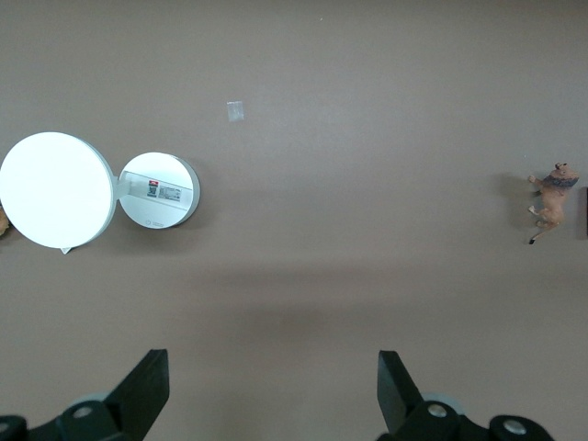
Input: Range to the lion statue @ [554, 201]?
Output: 53.1 cm.
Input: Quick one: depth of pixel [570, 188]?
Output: 57.6 cm.
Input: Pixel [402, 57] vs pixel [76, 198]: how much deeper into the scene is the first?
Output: 20.1 cm.
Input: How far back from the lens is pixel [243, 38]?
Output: 55.0 cm.
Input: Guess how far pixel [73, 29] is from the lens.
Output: 54.9 cm.
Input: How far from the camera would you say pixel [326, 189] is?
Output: 57.6 cm.
